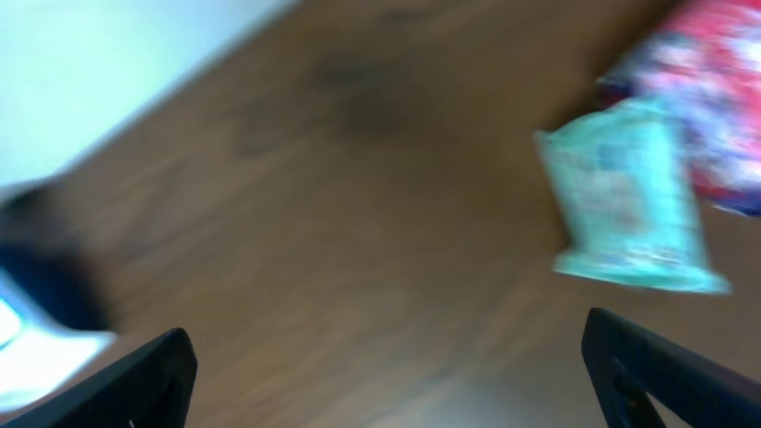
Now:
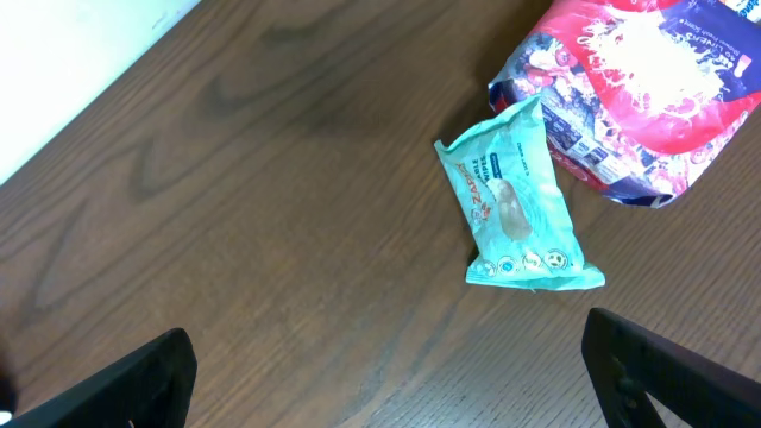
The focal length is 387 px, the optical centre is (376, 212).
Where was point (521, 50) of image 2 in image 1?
[642, 45]
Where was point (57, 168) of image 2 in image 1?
[168, 123]
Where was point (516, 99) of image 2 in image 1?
[631, 93]
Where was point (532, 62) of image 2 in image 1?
[654, 57]
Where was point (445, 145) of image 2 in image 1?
[548, 135]
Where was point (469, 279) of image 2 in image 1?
[558, 269]
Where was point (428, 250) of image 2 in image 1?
[519, 237]
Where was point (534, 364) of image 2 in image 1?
hidden
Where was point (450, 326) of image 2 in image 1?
[534, 315]
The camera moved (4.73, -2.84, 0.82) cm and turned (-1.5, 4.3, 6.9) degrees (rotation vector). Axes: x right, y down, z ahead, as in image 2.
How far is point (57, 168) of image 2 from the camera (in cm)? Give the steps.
Same point in image 1: (168, 123)
Lens distortion: small
Corrected for the turn = (168, 123) rotated by (1.5, -4.3, -6.9) degrees = (117, 137)
Disparity in x = 117 - 57 = 60 px
Pixels from centre = 117 - 376 = -259 px
Depth = (focal length · move right - pixels from centre · move ahead) / disparity = (387 · 4.73 - (-259) · 0.82) / 60 = (1830.51 - (-212.38)) / 60 = 2042.89 / 60 = 34.0 cm
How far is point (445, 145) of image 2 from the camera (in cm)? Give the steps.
Same point in image 1: (548, 135)
Lens distortion: small
Corrected for the turn = (548, 135) rotated by (1.5, -4.3, -6.9) degrees = (505, 109)
Disparity in x = 505 - 445 = 60 px
Pixels from centre = 505 - 376 = 129 px
Depth = (focal length · move right - pixels from centre · move ahead) / disparity = (387 · 4.73 - 129 · 0.82) / 60 = (1830.51 - 105.78) / 60 = 1724.73 / 60 = 28.7 cm
